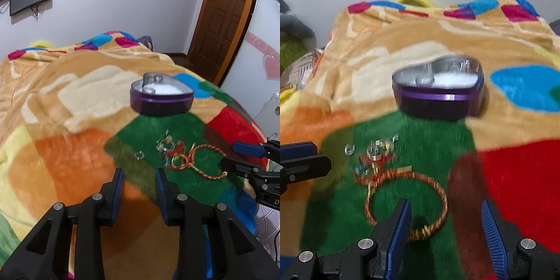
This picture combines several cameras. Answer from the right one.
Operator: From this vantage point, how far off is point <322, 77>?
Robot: 34.3 centimetres.
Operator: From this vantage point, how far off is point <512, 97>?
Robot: 19.8 centimetres.
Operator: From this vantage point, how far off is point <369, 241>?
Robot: 7.6 centimetres.
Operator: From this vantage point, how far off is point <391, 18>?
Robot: 57.9 centimetres.
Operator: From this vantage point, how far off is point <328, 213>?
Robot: 14.5 centimetres.
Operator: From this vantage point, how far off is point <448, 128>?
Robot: 18.5 centimetres.
